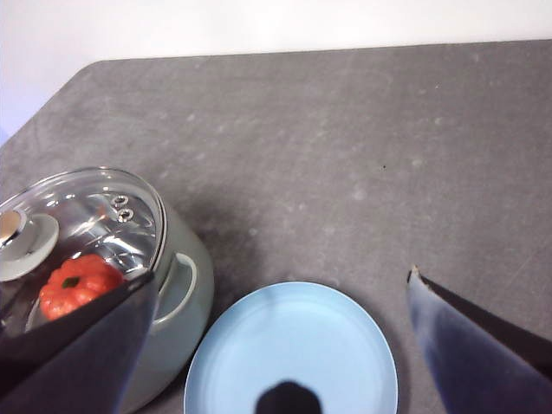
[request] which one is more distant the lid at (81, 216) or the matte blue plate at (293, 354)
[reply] It's the lid.
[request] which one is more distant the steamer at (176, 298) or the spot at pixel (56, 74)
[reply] It's the spot at pixel (56, 74).
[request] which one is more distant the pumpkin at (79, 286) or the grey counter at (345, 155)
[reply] It's the grey counter.
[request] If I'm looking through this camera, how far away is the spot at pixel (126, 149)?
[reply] That's 69.5cm.
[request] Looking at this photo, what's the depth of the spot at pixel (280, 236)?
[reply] Somewhere near 49.2cm.
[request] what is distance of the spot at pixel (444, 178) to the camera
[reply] I'd estimate 47.7cm.
